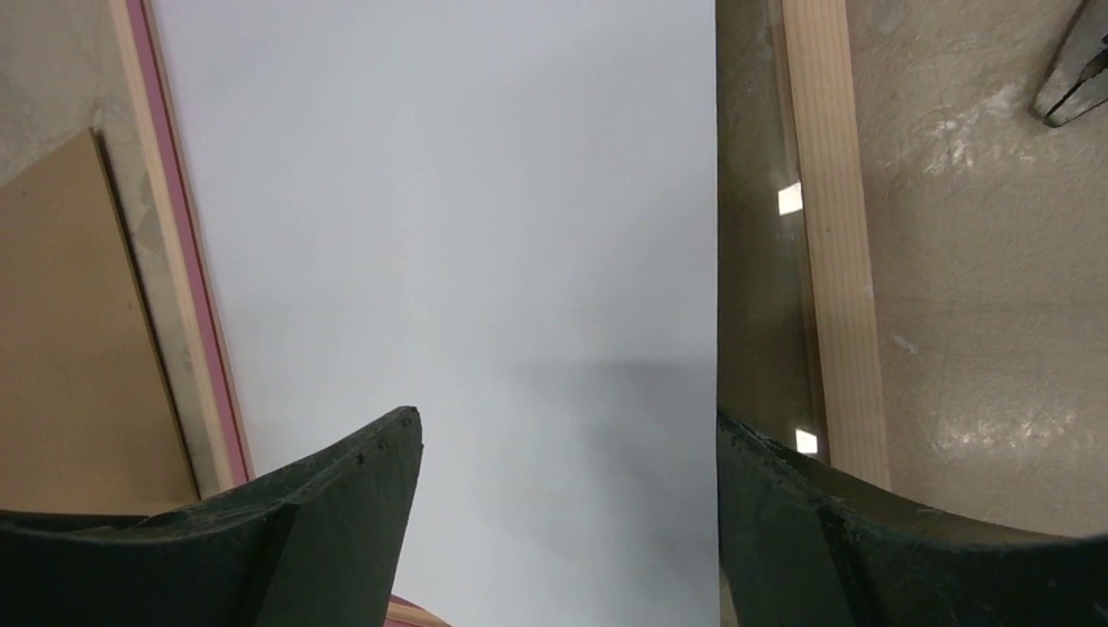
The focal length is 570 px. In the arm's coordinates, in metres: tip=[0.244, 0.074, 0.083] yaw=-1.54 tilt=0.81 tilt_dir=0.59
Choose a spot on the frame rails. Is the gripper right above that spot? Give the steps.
Frame rails: at (835, 261)
Spot straight below the gripper: (649, 368)
Gap right in the picture ≈ 0.059 m
Gap up in the picture ≈ 0.040 m
Picture right, in the arm's axes = (cos(yaw), sin(yaw)) = (cos(-1.54), sin(-1.54)) = (0.031, -1.000)
Picture up, in the arm's axes = (-sin(yaw), cos(yaw)) = (1.000, 0.031)
Move = gap right × picture right + gap up × picture up = 0.059 × (0.031, -1.000) + 0.040 × (1.000, 0.031) = (0.042, -0.058) m
Goal = tip + move = (0.244, 0.074) + (0.042, -0.058) = (0.286, 0.016) m
Distance to move = √(0.042² + (-0.058)²) = 0.072 m
Lined up (within 0.02 m)? 0.072 ≥ 0.02, so no
